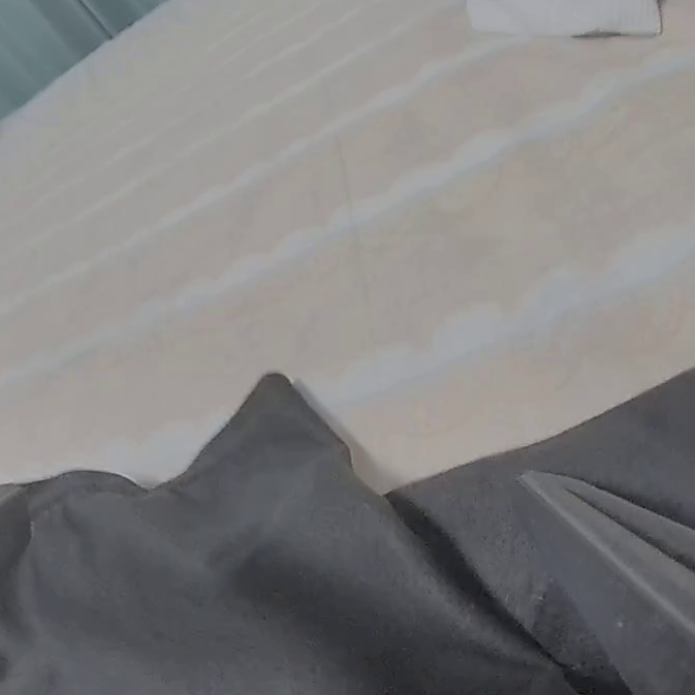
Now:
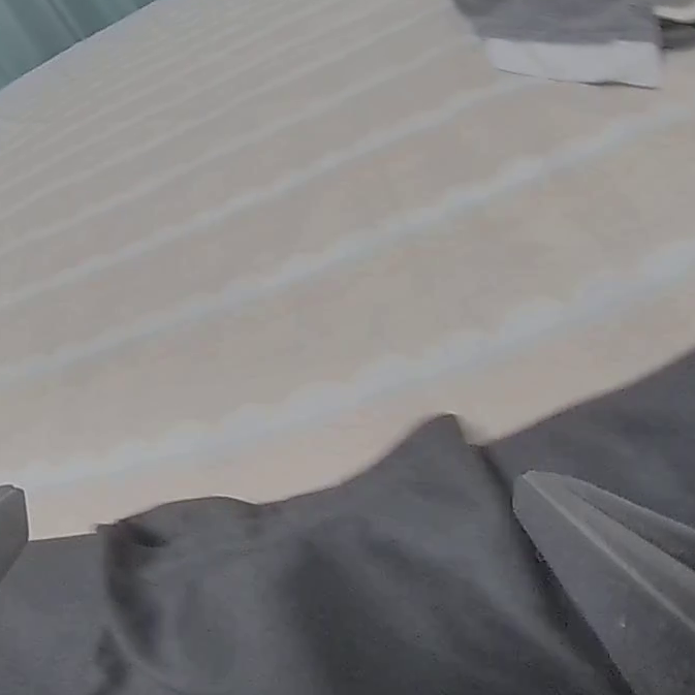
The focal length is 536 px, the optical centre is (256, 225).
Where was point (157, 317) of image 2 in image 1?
[113, 327]
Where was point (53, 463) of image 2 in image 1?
[8, 476]
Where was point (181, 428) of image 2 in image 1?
[112, 445]
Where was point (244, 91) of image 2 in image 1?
[231, 81]
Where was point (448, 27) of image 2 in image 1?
out of view
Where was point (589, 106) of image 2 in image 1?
[572, 64]
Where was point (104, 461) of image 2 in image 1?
[46, 476]
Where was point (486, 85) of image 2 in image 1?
[463, 50]
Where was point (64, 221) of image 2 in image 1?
[59, 228]
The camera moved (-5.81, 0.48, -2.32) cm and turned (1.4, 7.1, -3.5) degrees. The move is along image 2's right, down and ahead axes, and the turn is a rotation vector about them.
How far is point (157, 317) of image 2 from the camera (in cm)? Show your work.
Same point in image 1: (113, 327)
Lens distortion: small
Without the rotation = (113, 327) rotated by (-1.4, -7.1, 3.5) degrees = (31, 334)
Disparity in x = 31 - 157 = -126 px
Pixels from centre = 31 - 256 = -225 px
Depth = (focal length · move right - pixels from centre · move ahead) / disparity = (536 · (-5.81) - (-225) · (-2.32)) / (-126) = (-3114.16 - 522) / (-126) = -3636.16 / (-126) = 28.9 cm
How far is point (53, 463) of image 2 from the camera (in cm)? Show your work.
Same point in image 1: (8, 476)
Lens distortion: too large to triangulate
Estimated depth ≈ 23.5 cm
